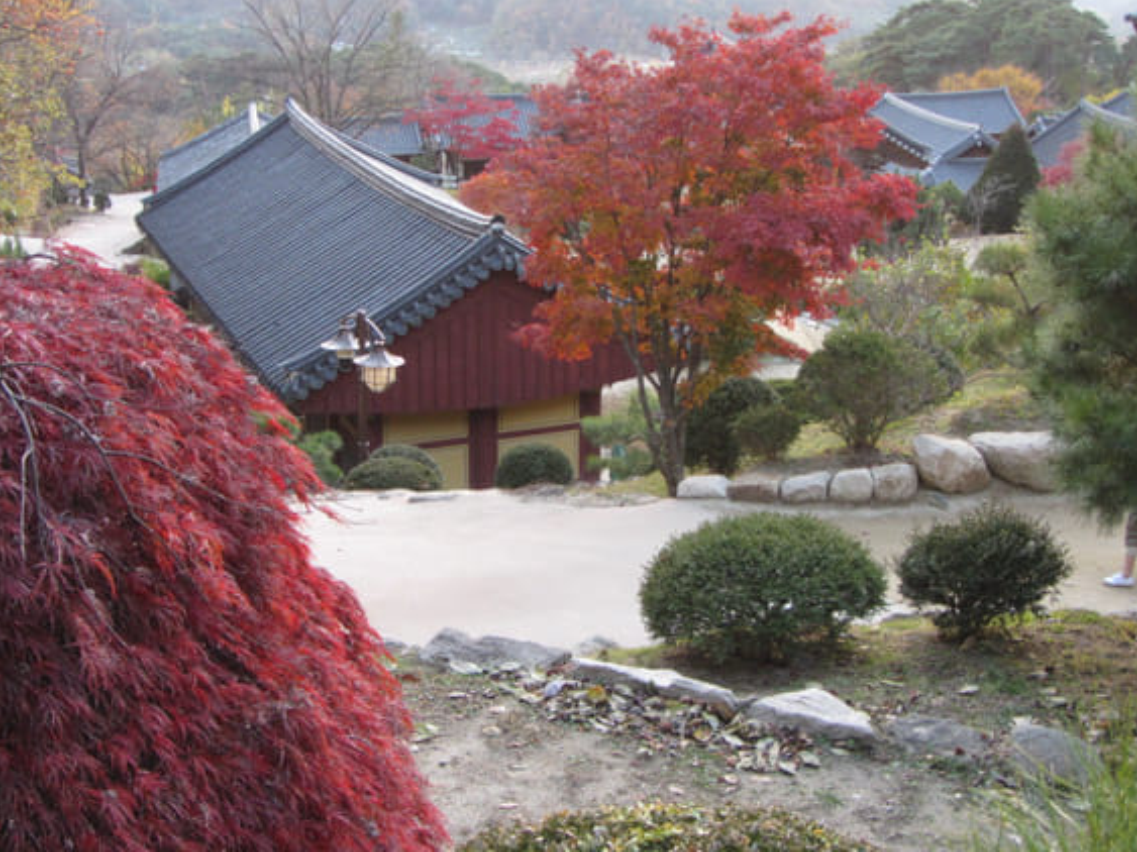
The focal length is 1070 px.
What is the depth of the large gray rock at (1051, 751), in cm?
409.0
